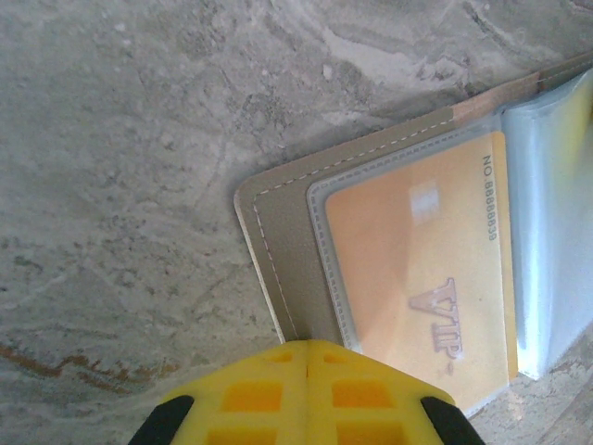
1. Measure the gap from the fingertips to the yellow-orange VIP credit card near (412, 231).
a) 0.04 meters
b) 0.03 meters
a
